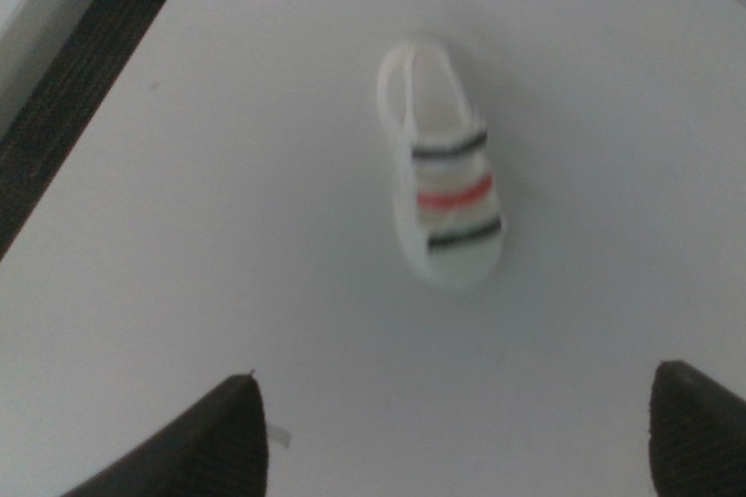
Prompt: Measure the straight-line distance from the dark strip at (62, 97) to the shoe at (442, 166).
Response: 198 millimeters.

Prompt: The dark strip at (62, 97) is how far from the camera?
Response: 325 millimeters.

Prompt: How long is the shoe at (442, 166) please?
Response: 138 millimeters.

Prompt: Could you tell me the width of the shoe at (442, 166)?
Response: 52 millimeters.

